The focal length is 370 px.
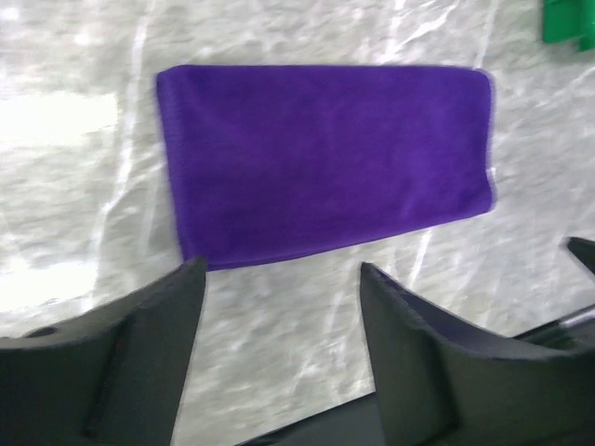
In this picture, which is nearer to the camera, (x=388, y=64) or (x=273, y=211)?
(x=273, y=211)

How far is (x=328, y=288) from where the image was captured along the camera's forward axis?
1.080 feet

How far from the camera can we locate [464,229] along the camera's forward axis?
15.24 inches

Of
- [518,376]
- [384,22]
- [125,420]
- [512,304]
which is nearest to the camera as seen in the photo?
[518,376]

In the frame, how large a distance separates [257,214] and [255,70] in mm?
106

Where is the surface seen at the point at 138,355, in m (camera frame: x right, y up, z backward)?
(-0.038, -0.031, -0.087)

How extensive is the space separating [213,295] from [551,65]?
0.437 meters

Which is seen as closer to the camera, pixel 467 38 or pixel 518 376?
pixel 518 376

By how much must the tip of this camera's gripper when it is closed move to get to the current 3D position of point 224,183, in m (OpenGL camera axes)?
(-0.047, 0.049, -0.119)

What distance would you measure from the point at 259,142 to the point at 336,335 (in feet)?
0.626

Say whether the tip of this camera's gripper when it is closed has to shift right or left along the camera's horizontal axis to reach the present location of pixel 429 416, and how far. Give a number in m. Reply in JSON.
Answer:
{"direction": "right", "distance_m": 0.032}

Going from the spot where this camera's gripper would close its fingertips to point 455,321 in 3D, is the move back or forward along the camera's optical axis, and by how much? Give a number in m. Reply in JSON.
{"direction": "back", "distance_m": 0.062}

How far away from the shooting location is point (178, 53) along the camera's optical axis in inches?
9.74

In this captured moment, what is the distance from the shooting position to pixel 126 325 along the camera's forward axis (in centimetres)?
8.2

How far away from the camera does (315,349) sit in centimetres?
33.5

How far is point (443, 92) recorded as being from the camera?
1.100ft

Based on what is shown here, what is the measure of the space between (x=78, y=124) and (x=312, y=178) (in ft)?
0.552

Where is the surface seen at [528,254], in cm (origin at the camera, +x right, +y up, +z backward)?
(28.3, -3.5, -43.9)

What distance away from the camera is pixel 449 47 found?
340 mm

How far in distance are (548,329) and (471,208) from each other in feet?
0.817

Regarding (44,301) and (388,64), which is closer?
(44,301)

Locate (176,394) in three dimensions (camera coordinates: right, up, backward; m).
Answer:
(-0.038, -0.054, -0.115)

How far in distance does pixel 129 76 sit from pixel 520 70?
15.10 inches

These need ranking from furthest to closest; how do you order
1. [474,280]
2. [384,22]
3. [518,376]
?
[474,280], [384,22], [518,376]

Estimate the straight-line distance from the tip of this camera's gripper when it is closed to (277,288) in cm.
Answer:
16.3

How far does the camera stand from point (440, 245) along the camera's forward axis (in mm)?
376

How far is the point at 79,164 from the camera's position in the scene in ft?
0.770
